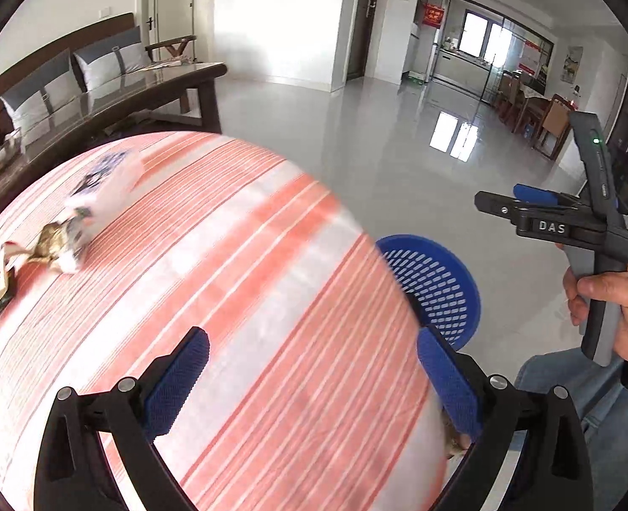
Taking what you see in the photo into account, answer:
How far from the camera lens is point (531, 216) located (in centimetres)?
15.2

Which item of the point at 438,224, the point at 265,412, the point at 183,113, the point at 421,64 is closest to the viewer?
the point at 265,412

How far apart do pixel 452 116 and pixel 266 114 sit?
1.949m

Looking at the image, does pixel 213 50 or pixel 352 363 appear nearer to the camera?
pixel 352 363

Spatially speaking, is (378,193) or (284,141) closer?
(378,193)

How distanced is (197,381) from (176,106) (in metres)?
2.054

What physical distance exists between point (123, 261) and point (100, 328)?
5.6 centimetres

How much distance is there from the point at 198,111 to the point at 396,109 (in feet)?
5.211

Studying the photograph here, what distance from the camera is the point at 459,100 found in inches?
115.48

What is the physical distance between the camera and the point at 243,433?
101 millimetres

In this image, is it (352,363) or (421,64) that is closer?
(352,363)

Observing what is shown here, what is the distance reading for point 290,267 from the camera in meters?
0.169

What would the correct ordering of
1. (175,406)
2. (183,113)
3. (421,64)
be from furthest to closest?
1. (421,64)
2. (183,113)
3. (175,406)

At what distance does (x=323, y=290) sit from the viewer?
0.160 m

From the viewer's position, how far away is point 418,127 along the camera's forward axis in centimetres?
166.1

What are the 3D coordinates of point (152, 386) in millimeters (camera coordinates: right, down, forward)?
(-52, 42, 63)

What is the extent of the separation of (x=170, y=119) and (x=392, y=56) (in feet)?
10.049

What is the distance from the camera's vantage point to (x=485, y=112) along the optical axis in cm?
285.4

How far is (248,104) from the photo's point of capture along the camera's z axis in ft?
5.417

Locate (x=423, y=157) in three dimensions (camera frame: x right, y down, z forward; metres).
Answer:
(0.631, -0.565, 1.320)

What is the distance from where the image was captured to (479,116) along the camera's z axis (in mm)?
2533

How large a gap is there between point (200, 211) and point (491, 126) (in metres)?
3.533

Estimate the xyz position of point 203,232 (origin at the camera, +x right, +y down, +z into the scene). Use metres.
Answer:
(-0.084, -0.018, 0.184)
